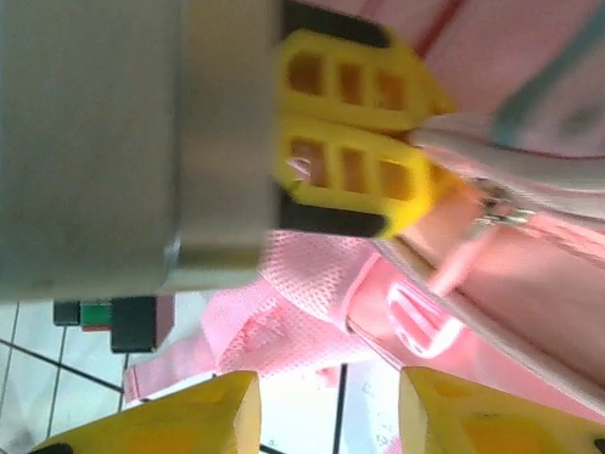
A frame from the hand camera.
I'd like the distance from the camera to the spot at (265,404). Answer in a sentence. From the viewpoint of this photo, the spot at (265,404) is 29.4 centimeters away.
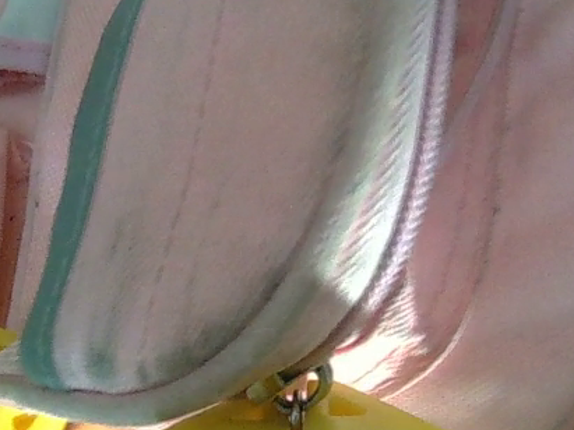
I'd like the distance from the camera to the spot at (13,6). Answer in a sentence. From the viewpoint of this photo, the spot at (13,6) is 18.9 centimeters away.
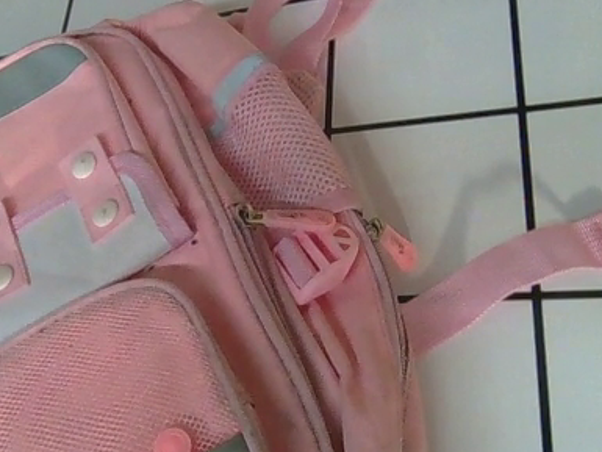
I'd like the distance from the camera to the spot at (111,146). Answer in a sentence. From the viewpoint of this photo, the spot at (111,146) is 30.3 centimeters away.
